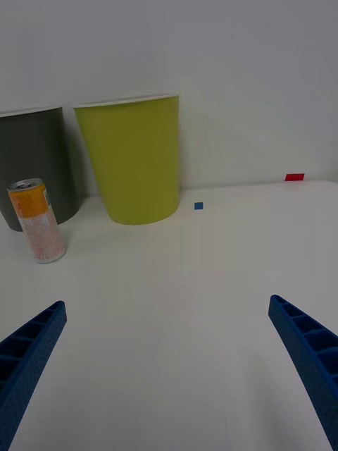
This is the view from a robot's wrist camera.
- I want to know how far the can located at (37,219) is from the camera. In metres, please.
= 0.424
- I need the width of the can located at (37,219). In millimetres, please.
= 52
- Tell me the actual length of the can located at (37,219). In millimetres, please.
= 138
